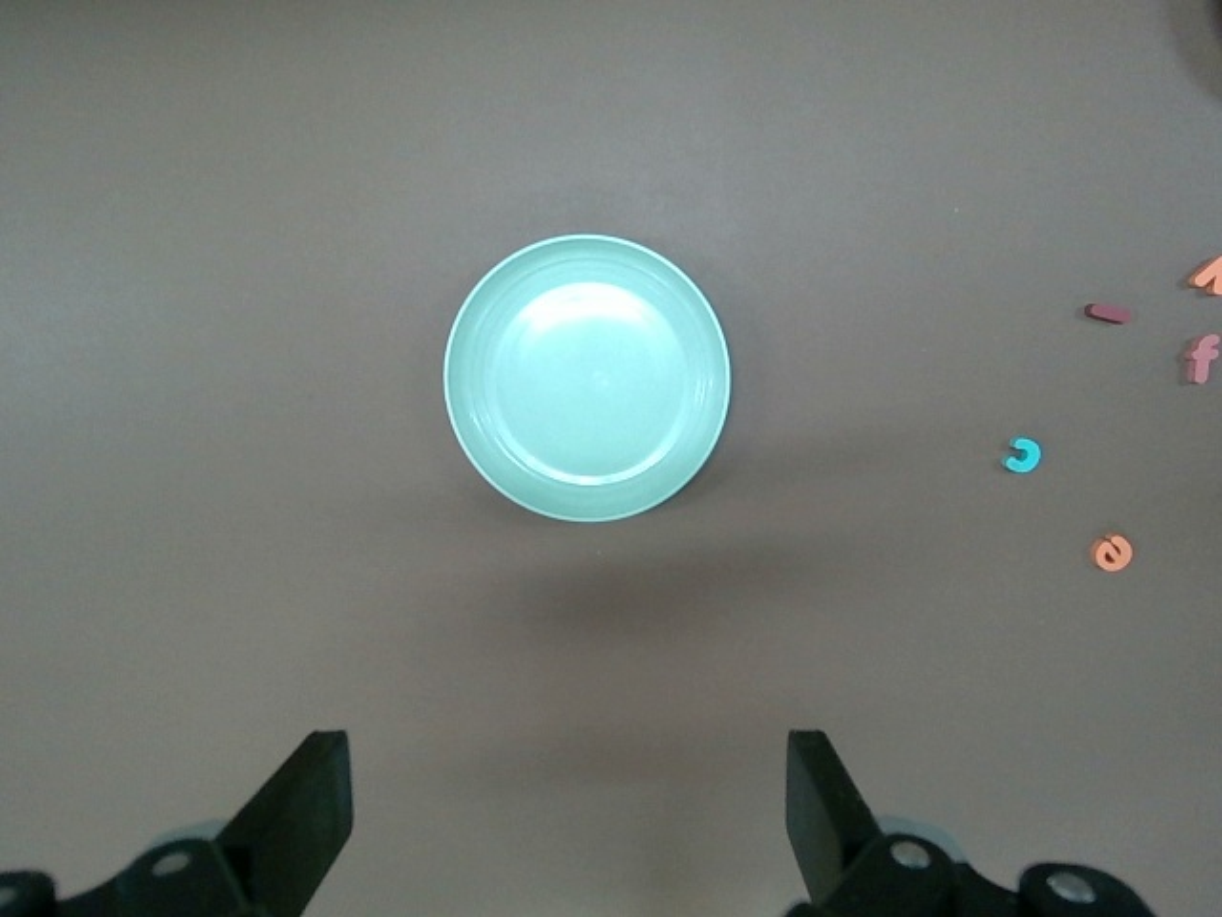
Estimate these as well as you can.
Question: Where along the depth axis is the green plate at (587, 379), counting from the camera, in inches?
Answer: Around 20.7 in.

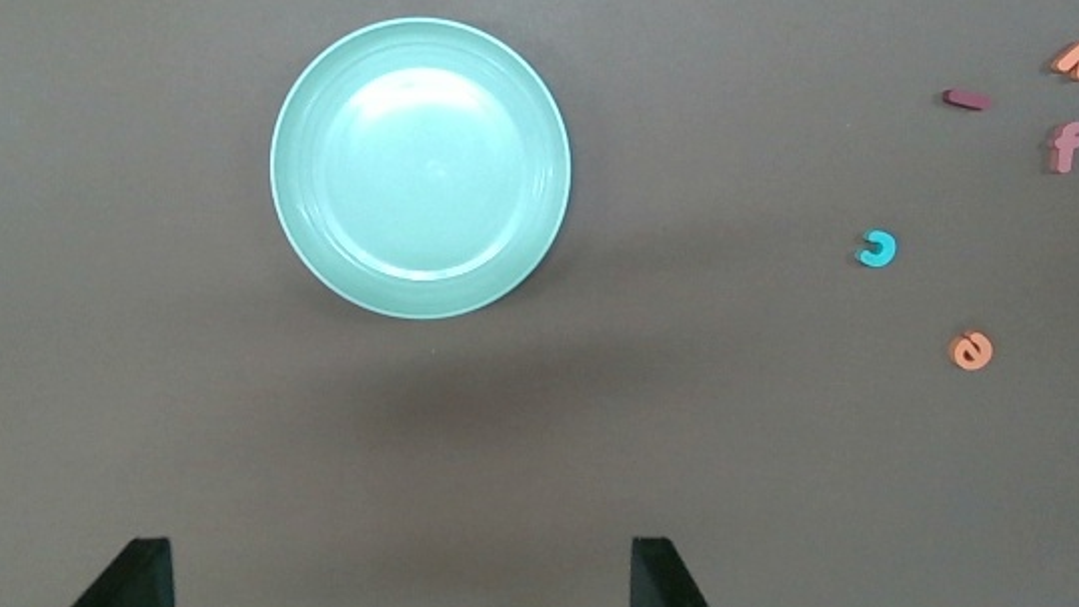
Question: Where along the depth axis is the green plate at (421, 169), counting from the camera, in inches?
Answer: Around 20.7 in.

